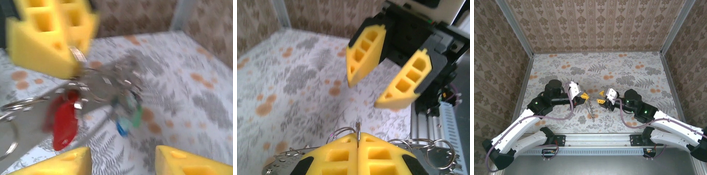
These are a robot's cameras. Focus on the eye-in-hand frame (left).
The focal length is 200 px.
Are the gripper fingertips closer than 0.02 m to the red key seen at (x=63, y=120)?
no
